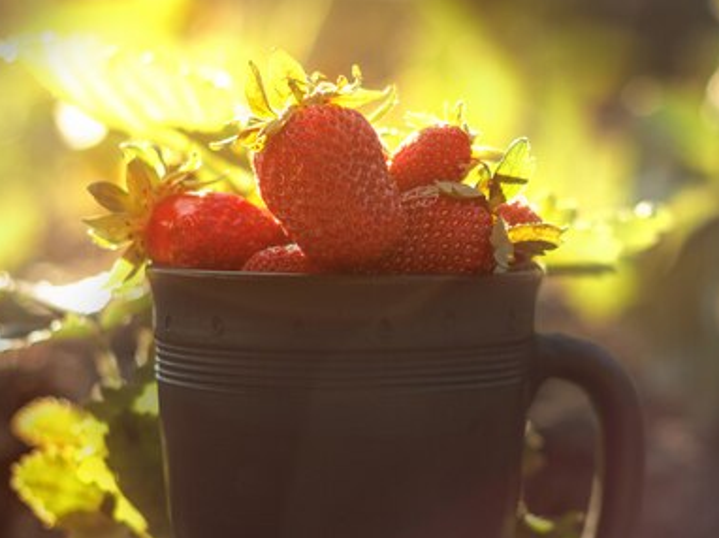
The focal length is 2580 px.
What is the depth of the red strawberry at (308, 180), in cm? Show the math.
Edge pixels: (318, 74), (319, 269)
Real size ≈ 4.0 cm
Size in pixels = sqrt((319 - 318)^2 + (269 - 74)^2) = 195 px
Depth = focal length * real size / size in pixels = 2580 * 4.0 / 195 = 52.9 cm
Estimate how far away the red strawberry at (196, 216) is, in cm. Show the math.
Edge pixels: (86, 227), (285, 234)
Real size ≈ 4.3 cm
Size in pixels = sqrt((285 - 86)^2 + (234 - 227)^2) = 199 px
Depth = focal length * real size / size in pixels = 2580 * 4.3 / 199 = 55.7 cm
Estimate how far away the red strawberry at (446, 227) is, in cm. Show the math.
Edge pixels: (385, 262), (494, 262)
Real size ≈ 2.3 cm
Size in pixels = 494 - 385 = 109 px
Depth = focal length * real size / size in pixels = 2580 * 2.3 / 109 = 54.4 cm
